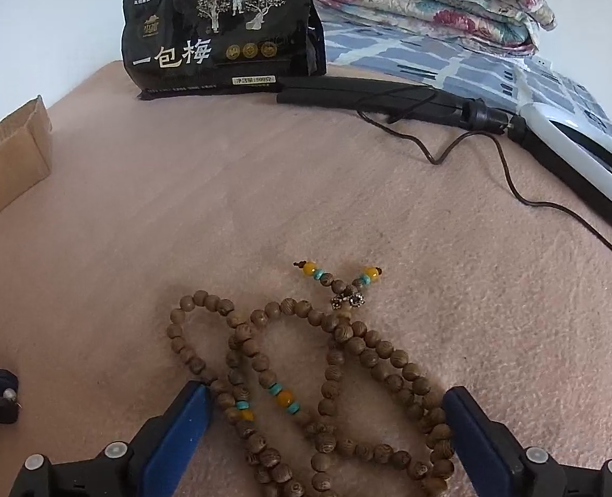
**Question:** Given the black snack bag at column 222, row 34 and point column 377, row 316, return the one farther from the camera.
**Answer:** The black snack bag at column 222, row 34.

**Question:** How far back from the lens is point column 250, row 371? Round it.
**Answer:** Approx. 11 cm.

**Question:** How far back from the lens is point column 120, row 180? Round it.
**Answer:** Approx. 21 cm.

